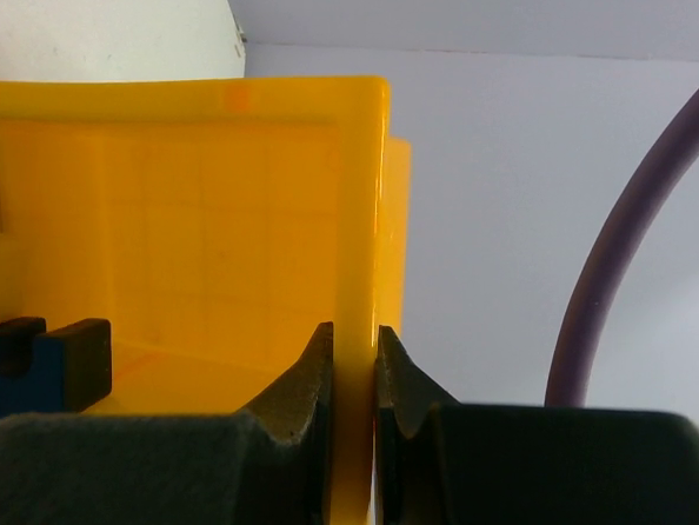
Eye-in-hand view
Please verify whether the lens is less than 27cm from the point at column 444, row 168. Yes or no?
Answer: No.
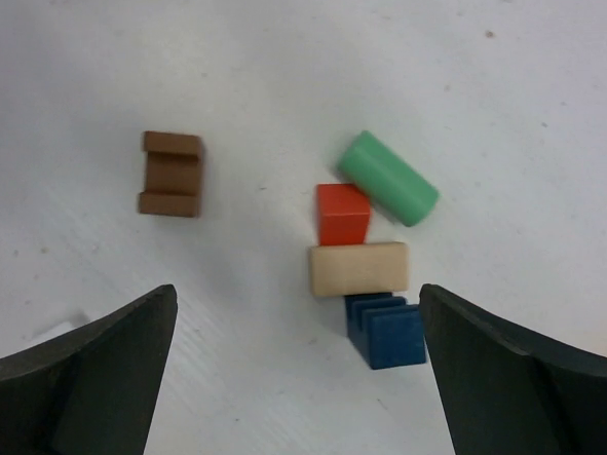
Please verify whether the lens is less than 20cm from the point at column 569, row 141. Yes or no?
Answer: No.
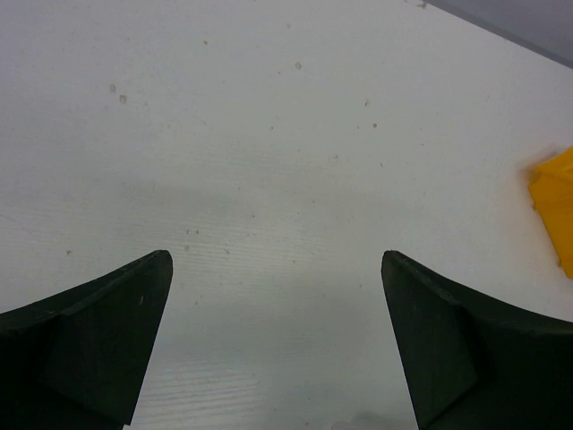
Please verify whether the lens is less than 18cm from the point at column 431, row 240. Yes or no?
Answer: No.
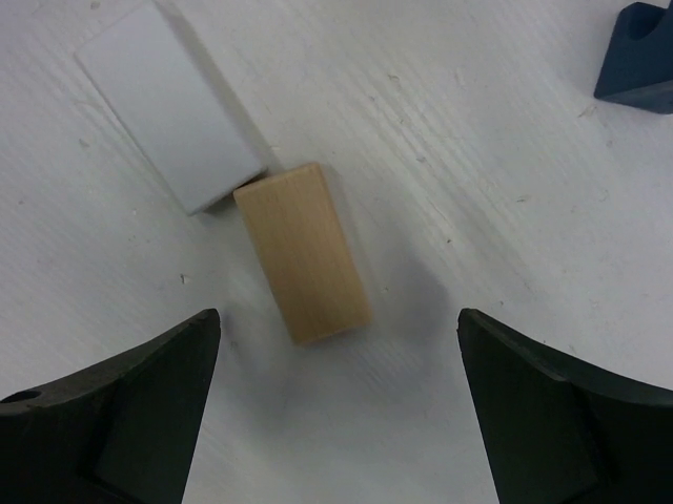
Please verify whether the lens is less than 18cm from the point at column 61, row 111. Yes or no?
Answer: Yes.
